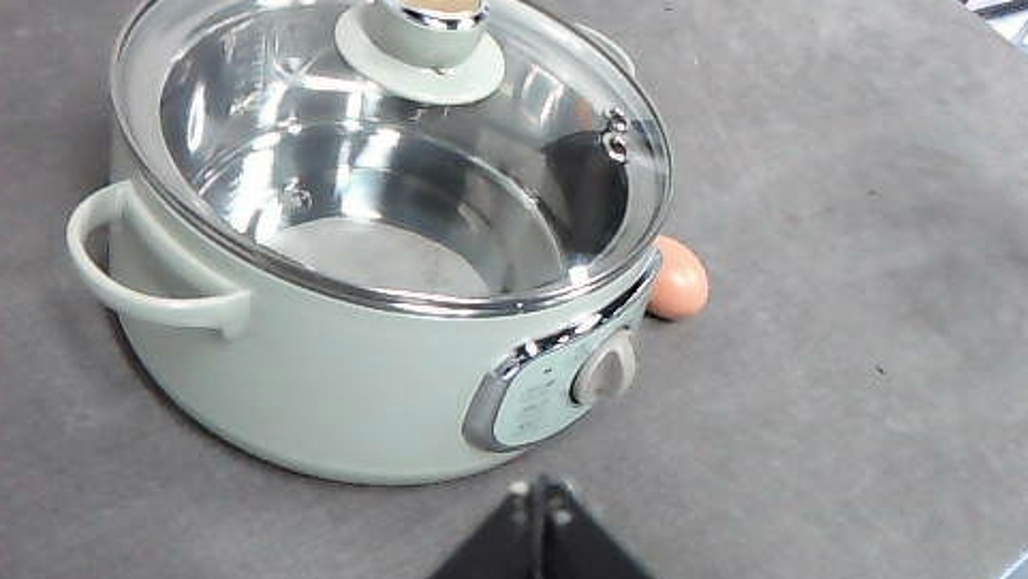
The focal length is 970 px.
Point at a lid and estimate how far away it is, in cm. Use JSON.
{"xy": [511, 165], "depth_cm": 52.0}
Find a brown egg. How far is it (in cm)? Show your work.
Position in the image: (682, 278)
Opposite edges: (676, 318), (685, 246)
Size in the image = √((685 - 676)² + (318 - 246)²) = 73 px
True size ≈ 4.3 cm
Depth = focal length × true size / size in the image = 970 × 4.3 / 73 = 57.1 cm
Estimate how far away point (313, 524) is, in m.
0.431
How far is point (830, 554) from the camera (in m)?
0.490
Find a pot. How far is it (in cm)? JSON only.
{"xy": [383, 201], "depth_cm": 53.1}
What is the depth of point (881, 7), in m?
0.945
